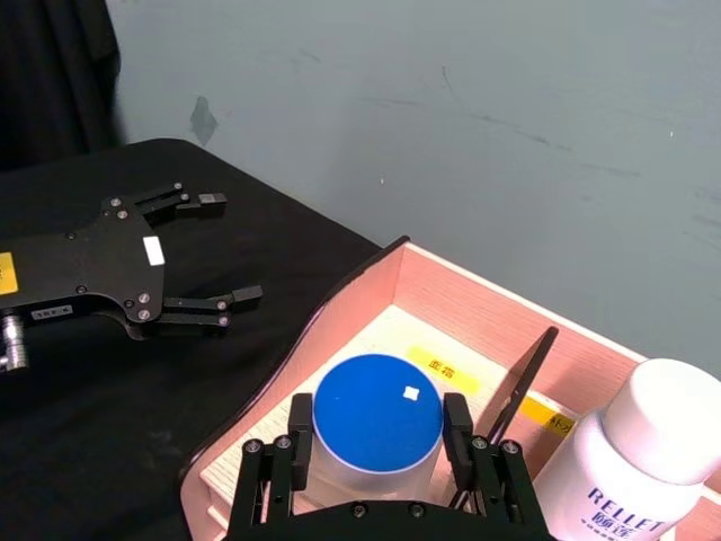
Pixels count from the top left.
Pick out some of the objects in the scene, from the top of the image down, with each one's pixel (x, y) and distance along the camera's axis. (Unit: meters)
1. black curtain: [60, 59]; 0.706 m
2. pink wooden box: [470, 333]; 0.295 m
3. white plastic bottle: [634, 467]; 0.150 m

